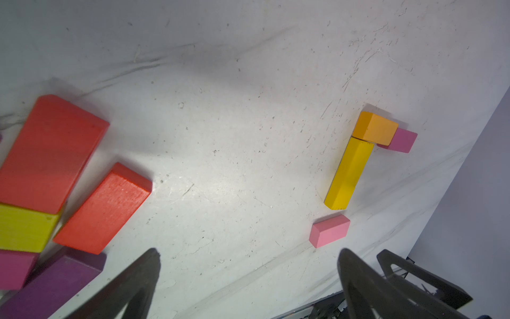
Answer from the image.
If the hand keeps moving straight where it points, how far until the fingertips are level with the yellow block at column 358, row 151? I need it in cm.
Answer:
~13.2 cm
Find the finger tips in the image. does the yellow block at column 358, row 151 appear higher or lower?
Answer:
higher
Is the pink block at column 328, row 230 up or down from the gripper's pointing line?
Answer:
down
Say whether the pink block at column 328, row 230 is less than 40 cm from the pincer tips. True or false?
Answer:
true
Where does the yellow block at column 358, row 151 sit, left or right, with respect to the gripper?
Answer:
right
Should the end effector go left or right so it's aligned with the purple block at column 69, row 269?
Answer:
left
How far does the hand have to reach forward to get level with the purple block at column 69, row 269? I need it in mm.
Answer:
~16 mm
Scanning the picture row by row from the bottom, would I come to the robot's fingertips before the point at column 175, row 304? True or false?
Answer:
false
